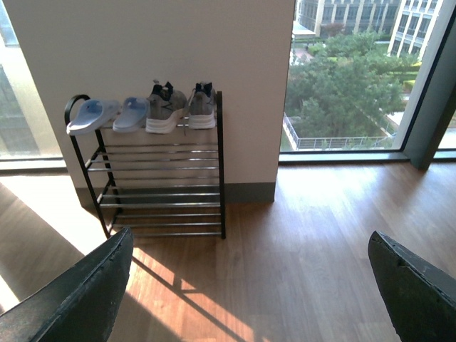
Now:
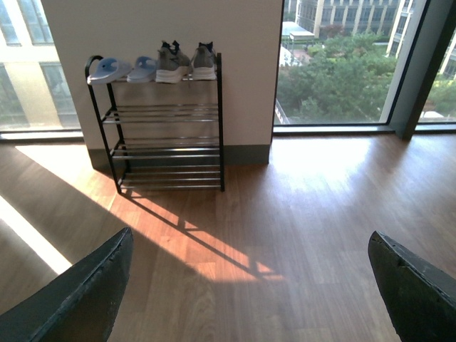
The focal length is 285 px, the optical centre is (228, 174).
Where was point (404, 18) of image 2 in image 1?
[405, 16]
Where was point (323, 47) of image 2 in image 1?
[324, 46]
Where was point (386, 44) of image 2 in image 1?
[387, 43]
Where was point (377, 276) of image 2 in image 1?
on the gripper
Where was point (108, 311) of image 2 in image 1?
on the gripper
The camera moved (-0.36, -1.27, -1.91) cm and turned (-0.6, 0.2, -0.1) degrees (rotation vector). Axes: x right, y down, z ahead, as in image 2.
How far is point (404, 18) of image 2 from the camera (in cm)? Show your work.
Same point in image 1: (405, 16)
Lens distortion: small
With the camera's turn undone = (405, 16) rotated by (0.6, -0.2, 0.1) degrees = (405, 13)
Parallax in y = 13 − 18 = -5 px, too small to triangulate
Depth ≈ 141.3 cm
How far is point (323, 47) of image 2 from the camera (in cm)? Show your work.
Same point in image 1: (324, 46)
Lens distortion: small
With the camera's turn undone = (324, 46) rotated by (0.6, -0.2, 0.1) degrees = (324, 43)
Parallax in y = 43 − 47 = -4 px, too small to triangulate
Depth ≈ 148.0 cm
